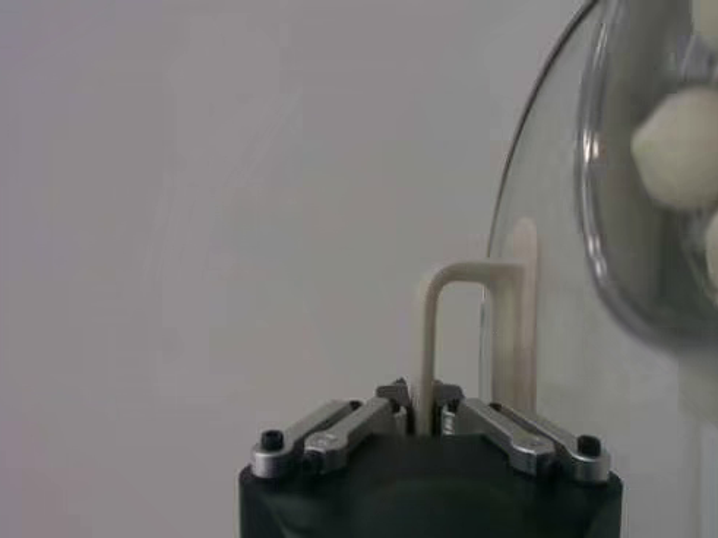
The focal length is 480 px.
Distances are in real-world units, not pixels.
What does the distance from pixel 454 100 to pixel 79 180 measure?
44.9 centimetres

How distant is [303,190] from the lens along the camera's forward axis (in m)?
0.56

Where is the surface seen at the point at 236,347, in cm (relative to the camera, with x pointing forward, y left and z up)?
(55.3, 13.7, -8.8)

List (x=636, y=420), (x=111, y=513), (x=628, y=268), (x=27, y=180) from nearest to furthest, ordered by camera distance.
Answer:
(x=628, y=268)
(x=636, y=420)
(x=111, y=513)
(x=27, y=180)

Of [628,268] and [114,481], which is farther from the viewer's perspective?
[114,481]

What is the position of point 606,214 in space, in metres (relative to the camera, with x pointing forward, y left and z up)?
(0.304, -0.163, 0.036)

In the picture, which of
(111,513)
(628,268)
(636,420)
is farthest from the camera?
(111,513)

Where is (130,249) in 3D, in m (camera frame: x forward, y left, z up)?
(0.577, 0.262, 0.023)

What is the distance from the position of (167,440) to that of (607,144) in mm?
526

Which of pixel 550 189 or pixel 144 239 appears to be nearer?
pixel 550 189

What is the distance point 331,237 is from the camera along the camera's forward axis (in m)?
0.55

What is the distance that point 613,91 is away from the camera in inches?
12.40

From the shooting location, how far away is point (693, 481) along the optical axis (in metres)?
0.48

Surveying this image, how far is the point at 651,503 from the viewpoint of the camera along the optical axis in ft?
1.60

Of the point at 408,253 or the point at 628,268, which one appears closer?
the point at 628,268

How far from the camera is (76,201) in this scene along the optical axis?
1.931 ft

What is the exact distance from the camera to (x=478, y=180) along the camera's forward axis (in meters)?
0.54

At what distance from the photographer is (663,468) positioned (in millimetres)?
491

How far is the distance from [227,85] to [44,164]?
0.23 m

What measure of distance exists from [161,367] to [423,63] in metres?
0.46

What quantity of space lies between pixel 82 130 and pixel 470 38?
0.47 metres

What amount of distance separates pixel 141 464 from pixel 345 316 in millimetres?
279

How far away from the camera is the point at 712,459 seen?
1.530 ft
